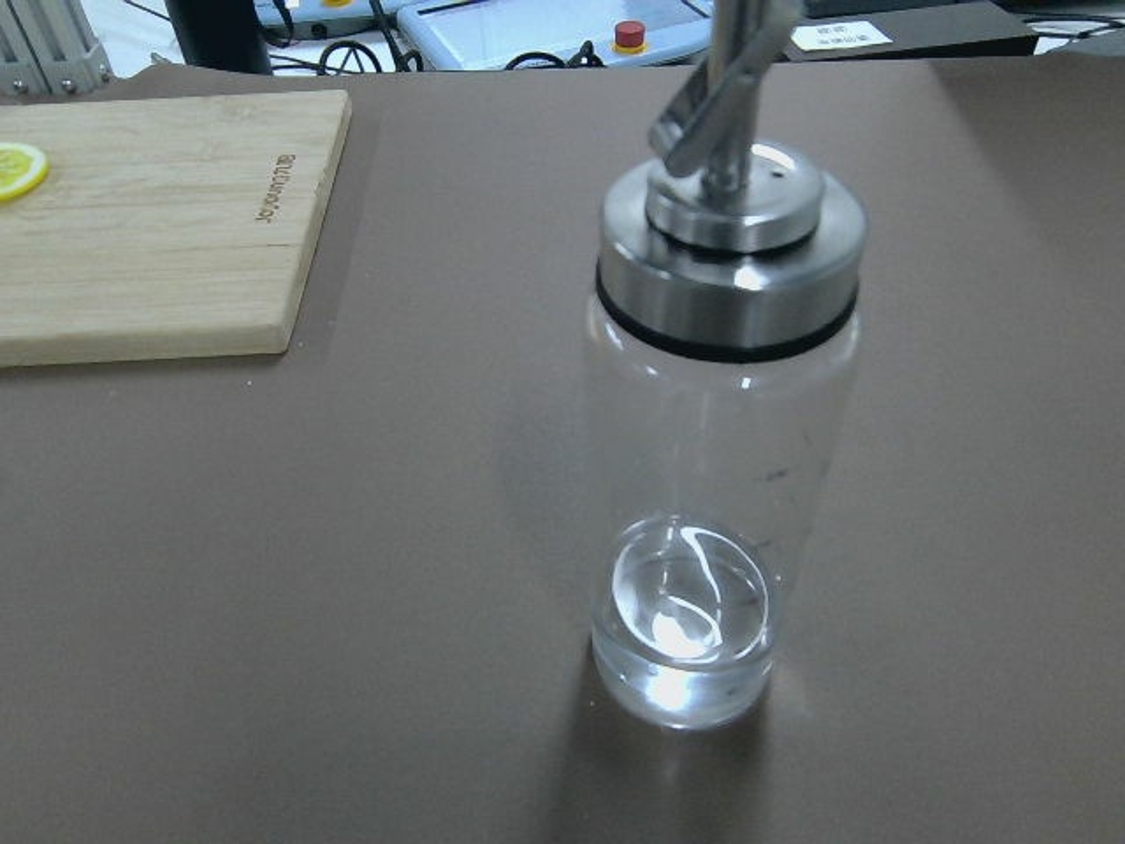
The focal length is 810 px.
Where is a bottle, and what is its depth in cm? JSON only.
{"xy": [725, 317], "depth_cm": 14.5}
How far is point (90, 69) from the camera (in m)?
0.551
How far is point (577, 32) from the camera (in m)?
0.806
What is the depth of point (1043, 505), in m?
0.309
